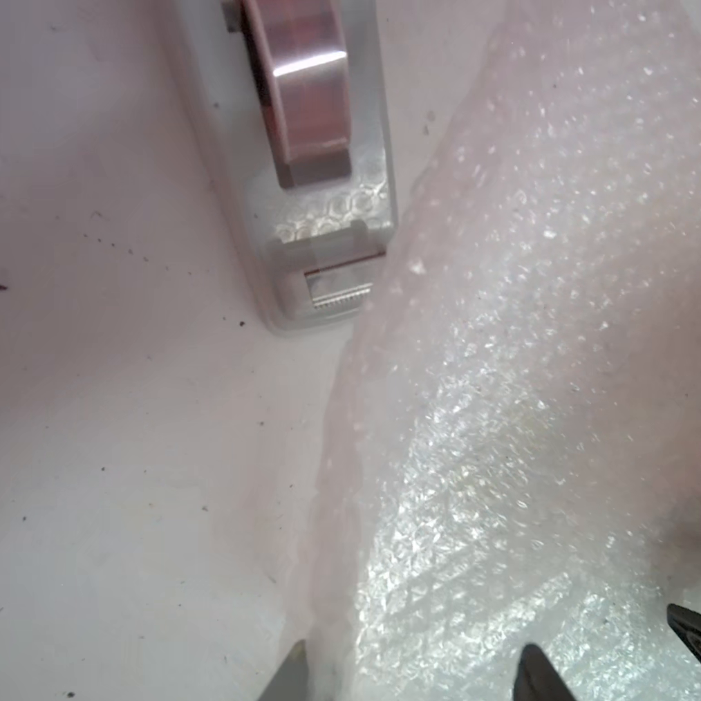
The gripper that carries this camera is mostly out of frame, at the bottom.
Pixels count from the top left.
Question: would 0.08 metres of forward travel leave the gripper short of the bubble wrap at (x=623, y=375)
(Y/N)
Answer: Y.

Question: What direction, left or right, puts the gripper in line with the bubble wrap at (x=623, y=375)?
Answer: Right, that's it.

